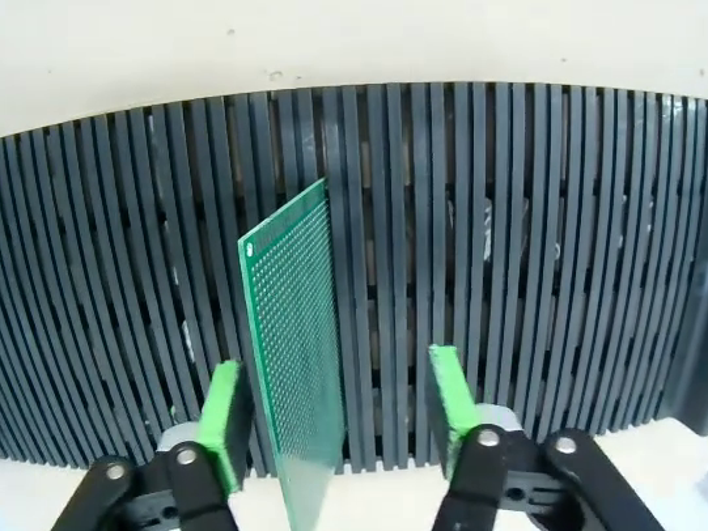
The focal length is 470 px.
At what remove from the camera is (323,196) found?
6.82 inches

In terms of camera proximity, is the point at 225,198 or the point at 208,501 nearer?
the point at 208,501

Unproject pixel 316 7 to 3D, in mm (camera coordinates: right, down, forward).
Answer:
(-15, -102, 168)

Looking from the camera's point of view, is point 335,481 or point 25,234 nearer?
point 25,234

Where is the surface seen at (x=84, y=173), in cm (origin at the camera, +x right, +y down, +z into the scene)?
(-10.8, -3.6, 16.7)

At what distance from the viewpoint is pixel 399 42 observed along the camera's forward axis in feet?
0.572

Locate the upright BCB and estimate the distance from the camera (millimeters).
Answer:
[289, 325], 136 millimeters

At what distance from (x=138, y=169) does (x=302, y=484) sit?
5.12 inches

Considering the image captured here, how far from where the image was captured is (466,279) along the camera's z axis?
0.622 ft

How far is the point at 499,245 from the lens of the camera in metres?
0.184

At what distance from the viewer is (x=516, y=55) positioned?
17.8 centimetres

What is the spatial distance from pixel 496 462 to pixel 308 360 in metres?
0.081

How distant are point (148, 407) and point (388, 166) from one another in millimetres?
153

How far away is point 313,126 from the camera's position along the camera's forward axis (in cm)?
16.3

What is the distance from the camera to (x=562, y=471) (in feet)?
0.280

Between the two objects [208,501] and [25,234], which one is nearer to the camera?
[208,501]

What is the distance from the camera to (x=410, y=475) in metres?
0.249

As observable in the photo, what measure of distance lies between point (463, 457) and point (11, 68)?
0.234 meters
